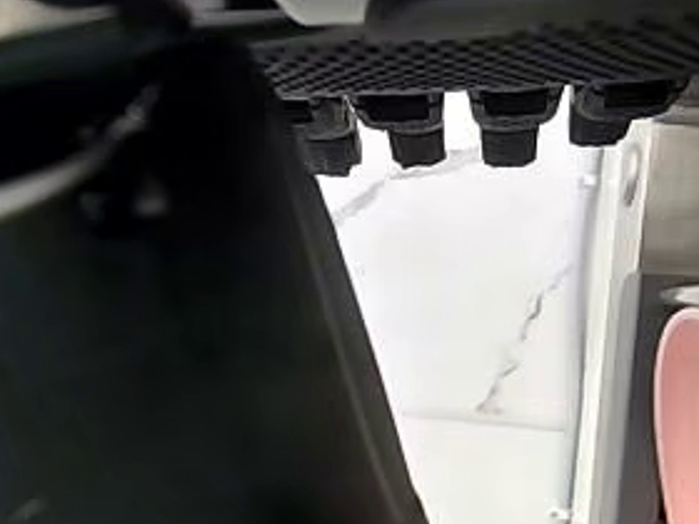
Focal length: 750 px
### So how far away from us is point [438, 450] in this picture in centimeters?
43.8cm

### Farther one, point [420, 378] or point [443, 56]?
point [420, 378]

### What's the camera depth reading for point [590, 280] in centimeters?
42.5cm

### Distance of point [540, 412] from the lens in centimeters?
42.7cm

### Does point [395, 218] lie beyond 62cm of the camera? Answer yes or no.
no

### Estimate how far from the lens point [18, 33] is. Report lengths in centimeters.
5.7cm

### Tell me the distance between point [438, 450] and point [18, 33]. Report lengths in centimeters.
40.8cm

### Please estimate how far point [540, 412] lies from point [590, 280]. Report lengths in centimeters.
8.3cm

